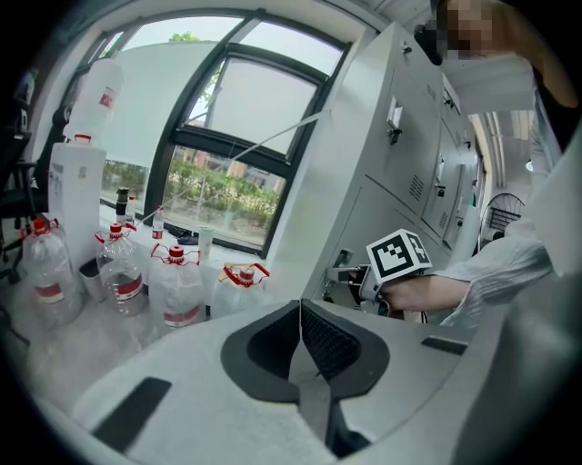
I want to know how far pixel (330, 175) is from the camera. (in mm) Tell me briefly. 372 mm.
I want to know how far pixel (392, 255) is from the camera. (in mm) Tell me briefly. 178 mm.
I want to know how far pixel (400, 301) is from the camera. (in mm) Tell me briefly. 174 mm.
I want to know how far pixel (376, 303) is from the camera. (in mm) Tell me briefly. 193 mm.
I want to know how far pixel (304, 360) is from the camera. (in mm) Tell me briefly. 390 mm.
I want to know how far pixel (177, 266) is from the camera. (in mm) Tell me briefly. 462 mm.
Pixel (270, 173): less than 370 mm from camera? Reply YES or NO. NO
